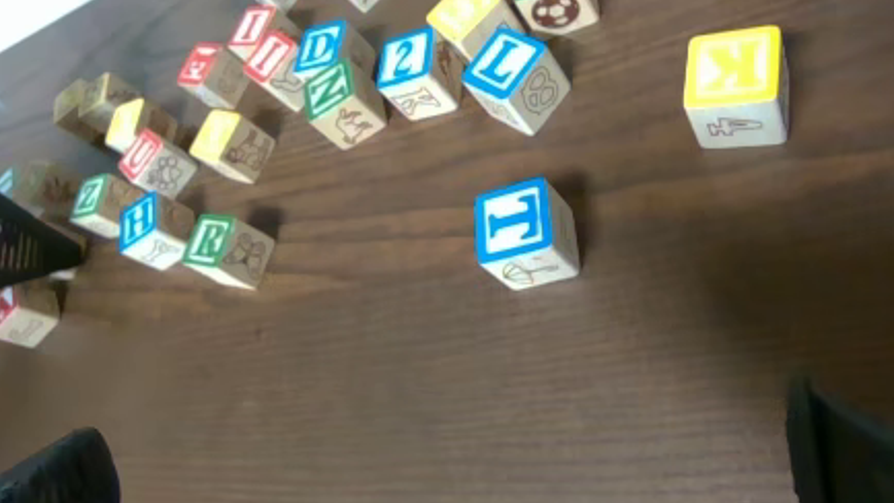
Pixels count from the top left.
1. Find the wooden cube at 736,85 in the image. Is the blue-faced cube at 526,231 to the right or left of it? Answer in JSON.
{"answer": "left"}
2. For moving the wooden cube at 736,85 to the blue-faced cube at 526,231, state the direction in the image: up or down. Answer in JSON.
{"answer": "down"}
3. If we drive the gripper forward 30cm, do the fingertips stop short of the point where they'd be even with the wooden cube at 736,85? Answer in JSON.
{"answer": false}
4. Would the gripper fingertips overshoot the blue-faced cube at 526,231 given a forward move of 6cm? Answer in JSON.
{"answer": false}
